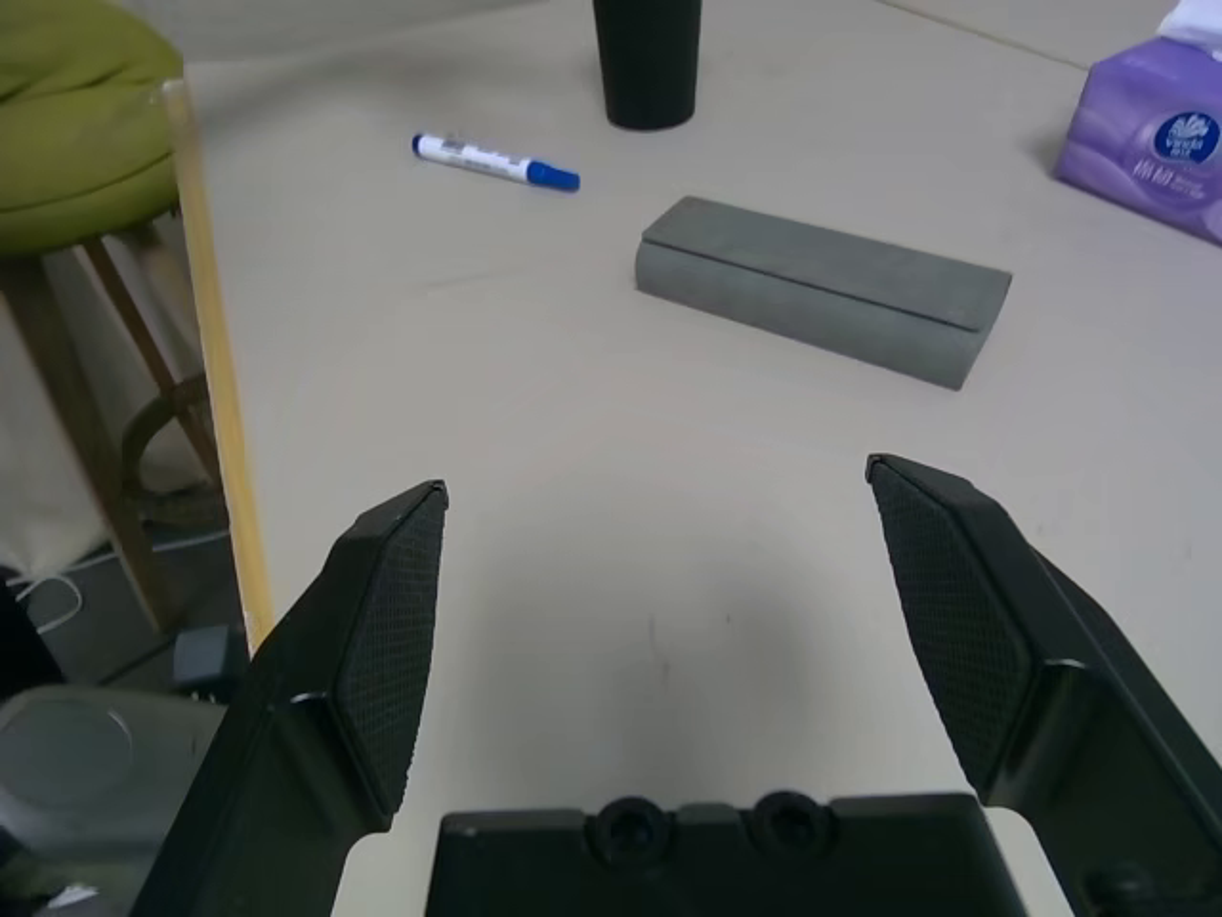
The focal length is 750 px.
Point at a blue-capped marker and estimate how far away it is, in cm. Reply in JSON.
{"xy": [447, 151], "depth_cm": 48.3}
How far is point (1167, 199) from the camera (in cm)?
37.0
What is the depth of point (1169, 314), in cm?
32.8
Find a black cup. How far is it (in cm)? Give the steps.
Location: (646, 37)
Edges: (602, 64), (695, 64)
Size in the image = 695 − 602 = 93 px
Real size ≈ 6.1 cm
Depth = focal length × real size ÷ size in the image = 750 × 6.1 ÷ 93 = 49.2 cm
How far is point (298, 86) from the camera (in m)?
0.62
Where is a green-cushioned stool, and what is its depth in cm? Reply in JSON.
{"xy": [86, 163], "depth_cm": 70.9}
